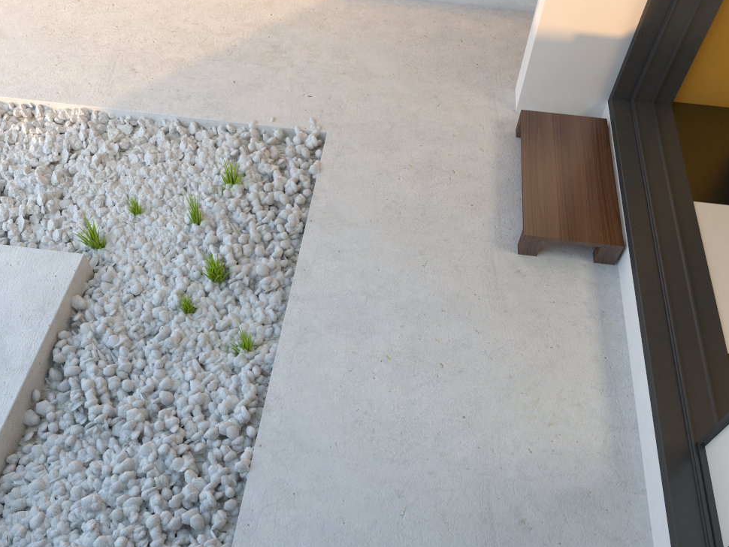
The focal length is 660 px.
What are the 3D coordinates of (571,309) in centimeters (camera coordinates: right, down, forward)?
(71, 12, 227)

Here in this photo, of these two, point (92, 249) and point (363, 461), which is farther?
point (92, 249)

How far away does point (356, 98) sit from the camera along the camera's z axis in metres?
2.96

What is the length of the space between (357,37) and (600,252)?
5.30ft

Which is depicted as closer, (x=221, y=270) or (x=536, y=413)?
(x=536, y=413)

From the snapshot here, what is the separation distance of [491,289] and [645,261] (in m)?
0.52

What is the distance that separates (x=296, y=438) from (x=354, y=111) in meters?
1.53

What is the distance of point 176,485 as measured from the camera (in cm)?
186

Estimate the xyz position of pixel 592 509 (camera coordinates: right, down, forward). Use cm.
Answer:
(65, 67, 181)

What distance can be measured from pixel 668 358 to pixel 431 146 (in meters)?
1.28

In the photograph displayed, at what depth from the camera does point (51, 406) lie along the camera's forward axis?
199 centimetres

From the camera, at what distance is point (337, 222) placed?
2491 mm

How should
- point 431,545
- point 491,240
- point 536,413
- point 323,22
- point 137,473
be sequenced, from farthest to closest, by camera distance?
point 323,22
point 491,240
point 536,413
point 137,473
point 431,545

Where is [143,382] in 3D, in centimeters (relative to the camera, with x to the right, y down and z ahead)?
(-69, 34, 205)

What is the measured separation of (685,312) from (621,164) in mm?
700

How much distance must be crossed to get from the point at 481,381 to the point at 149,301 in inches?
44.9

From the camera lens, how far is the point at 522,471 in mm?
1881

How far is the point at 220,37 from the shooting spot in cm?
322

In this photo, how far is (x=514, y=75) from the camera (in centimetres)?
311

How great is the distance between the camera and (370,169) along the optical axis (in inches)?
106

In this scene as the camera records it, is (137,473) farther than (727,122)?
No

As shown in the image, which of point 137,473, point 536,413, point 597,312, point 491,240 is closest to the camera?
point 137,473

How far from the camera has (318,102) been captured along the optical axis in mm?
2936
